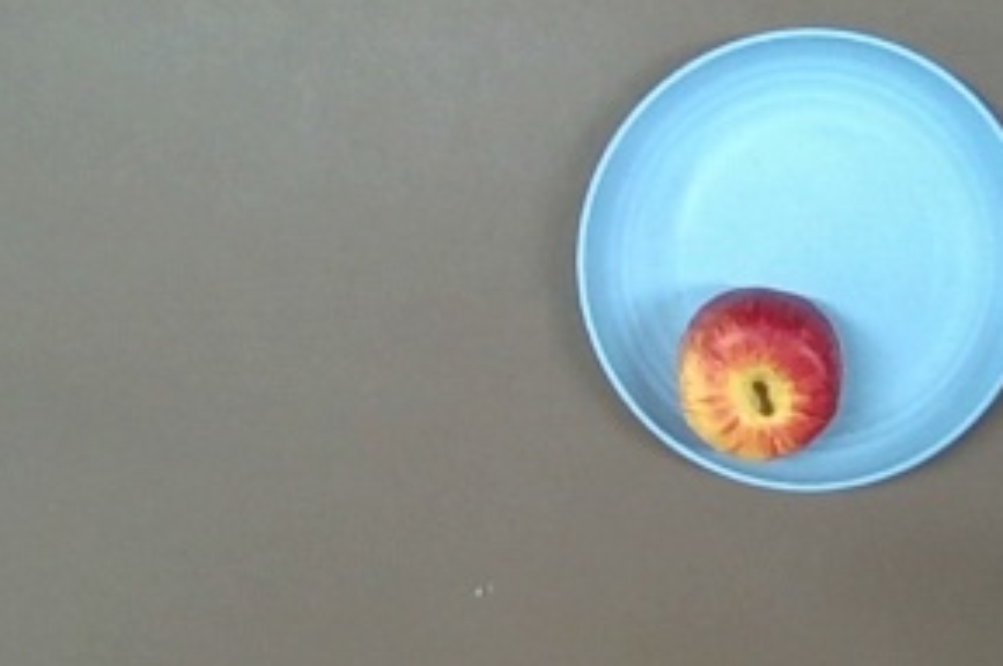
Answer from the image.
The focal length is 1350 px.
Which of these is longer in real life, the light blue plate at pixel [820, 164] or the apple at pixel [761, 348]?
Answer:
the light blue plate
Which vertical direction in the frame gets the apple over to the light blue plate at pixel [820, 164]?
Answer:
up
